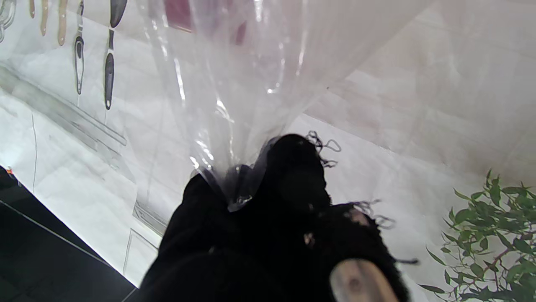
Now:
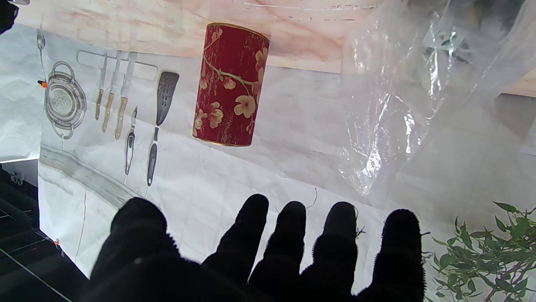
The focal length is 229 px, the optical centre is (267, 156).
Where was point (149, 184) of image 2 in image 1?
[108, 108]
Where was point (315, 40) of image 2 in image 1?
out of view
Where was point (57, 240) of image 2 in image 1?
[9, 169]
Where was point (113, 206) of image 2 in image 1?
[67, 133]
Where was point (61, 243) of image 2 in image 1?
[15, 172]
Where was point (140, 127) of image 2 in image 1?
[89, 29]
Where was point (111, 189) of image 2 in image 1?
[62, 111]
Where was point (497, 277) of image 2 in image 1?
[517, 236]
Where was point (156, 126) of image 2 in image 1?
[111, 29]
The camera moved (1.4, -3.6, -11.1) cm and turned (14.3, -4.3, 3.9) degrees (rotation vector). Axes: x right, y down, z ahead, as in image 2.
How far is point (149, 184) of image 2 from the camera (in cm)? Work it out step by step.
Same point in image 1: (108, 108)
Lens distortion: small
Corrected for the turn = (108, 108) rotated by (-14.3, 4.3, -3.9) degrees = (133, 176)
Parallax in x = 133 - 149 = -16 px
Pixels from centre = 133 - 267 = -134 px
Depth = (focal length × move right - pixels from centre × move ahead) / parallax = (229 × 1.4 - (-134) × (-11.1)) / (-16) = (320.6 - 1487.4) / (-16) = -1166.8 / (-16) = 72.9 cm
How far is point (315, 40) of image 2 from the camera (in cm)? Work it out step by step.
Same point in image 1: out of view, so can't triangulate
Estimated depth ≈ 31.9 cm
